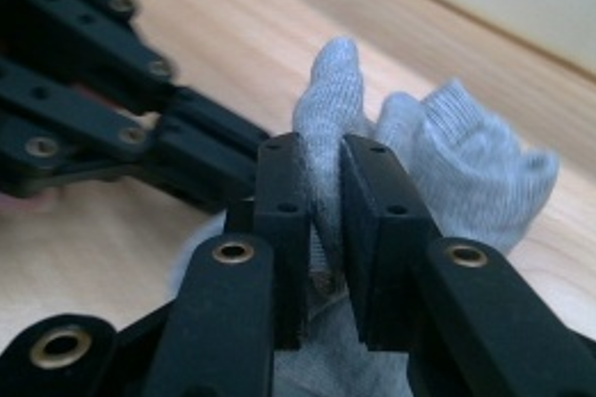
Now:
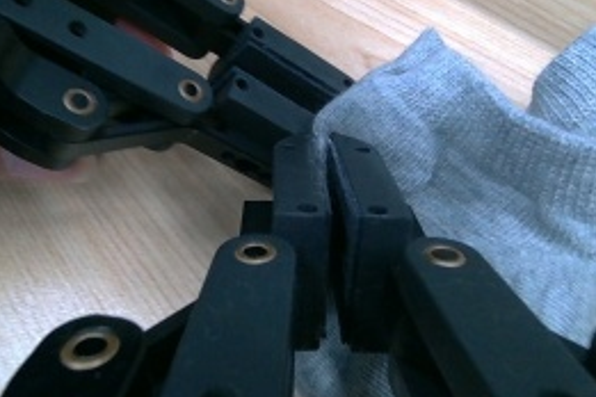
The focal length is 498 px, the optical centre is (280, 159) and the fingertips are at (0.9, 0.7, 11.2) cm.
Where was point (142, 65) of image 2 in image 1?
[92, 118]
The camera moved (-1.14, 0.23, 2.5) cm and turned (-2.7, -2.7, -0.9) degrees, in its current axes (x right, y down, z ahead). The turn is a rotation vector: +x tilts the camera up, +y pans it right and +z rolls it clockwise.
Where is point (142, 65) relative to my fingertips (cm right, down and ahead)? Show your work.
In image 1: (92, 118)
Lens distortion: small, but the point shifts too little to triangulate reliably
Estimated depth: about 9.7 cm
Right of the camera = (x - centre x) * depth / focal length = (142 - 280) * 9.7 / 498 = -2.7 cm
Down from the camera = (y - centre y) * depth / focal length = (65 - 159) * 9.7 / 498 = -1.8 cm
Offset = (right, down, depth) - fingertips = (-2.7, -1.8, 9.7) - (0.9, 0.7, 11.2) = (-3.6, -2.5, -1.5) cm
Would closing now pinch that exact spot? no
